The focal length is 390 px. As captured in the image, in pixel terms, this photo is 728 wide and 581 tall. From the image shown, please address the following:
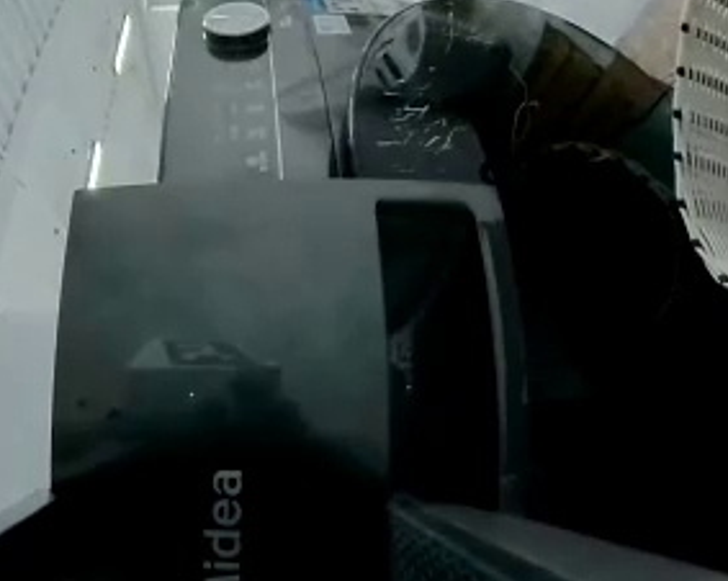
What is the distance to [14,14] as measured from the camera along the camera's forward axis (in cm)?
195.2

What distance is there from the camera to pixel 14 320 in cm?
132.1

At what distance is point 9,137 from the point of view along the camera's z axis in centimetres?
213.2

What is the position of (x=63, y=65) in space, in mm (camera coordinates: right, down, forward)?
(-2774, -2381, 2841)

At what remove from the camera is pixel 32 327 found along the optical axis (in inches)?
52.93

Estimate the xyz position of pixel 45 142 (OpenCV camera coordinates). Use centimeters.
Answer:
(-275.3, -144.9, 264.8)

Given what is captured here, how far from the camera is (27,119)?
2.282 m

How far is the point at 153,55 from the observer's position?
5301mm

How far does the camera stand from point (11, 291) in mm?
2090

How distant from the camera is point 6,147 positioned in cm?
210.6

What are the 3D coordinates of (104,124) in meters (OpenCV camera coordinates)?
(-3.117, -2.224, 4.028)

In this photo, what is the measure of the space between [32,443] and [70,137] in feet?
11.393

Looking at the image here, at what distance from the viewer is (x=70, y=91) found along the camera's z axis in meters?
3.047
